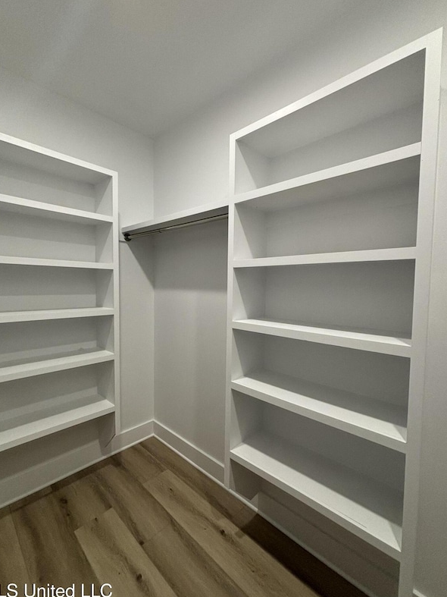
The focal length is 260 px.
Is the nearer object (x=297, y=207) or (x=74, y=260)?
(x=297, y=207)

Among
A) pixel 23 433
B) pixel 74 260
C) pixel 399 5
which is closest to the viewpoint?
pixel 399 5

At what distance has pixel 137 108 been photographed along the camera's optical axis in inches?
71.6

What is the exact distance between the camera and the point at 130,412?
219 cm

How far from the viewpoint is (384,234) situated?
108cm

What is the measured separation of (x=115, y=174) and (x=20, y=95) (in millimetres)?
669

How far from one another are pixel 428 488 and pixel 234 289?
112cm

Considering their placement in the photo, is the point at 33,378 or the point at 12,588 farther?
the point at 33,378

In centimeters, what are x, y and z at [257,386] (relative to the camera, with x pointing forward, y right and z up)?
(123, 16, -42)

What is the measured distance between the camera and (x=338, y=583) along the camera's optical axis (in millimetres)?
1202

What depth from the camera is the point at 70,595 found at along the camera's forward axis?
3.70 feet

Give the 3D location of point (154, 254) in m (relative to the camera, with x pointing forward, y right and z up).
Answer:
(2.27, -0.61, 0.39)

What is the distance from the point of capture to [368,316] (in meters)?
1.12

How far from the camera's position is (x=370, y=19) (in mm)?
1085

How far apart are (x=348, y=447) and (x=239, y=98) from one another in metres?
2.01

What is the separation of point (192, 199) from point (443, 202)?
1.47m

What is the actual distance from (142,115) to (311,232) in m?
1.58

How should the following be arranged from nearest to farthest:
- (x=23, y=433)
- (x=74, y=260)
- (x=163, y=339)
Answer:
1. (x=23, y=433)
2. (x=74, y=260)
3. (x=163, y=339)

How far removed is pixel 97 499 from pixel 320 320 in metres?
1.76

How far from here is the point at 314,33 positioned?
4.09 feet

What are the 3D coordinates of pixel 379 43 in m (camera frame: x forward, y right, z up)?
(1.07, 0.65, 1.06)

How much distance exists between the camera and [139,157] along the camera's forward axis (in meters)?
2.15
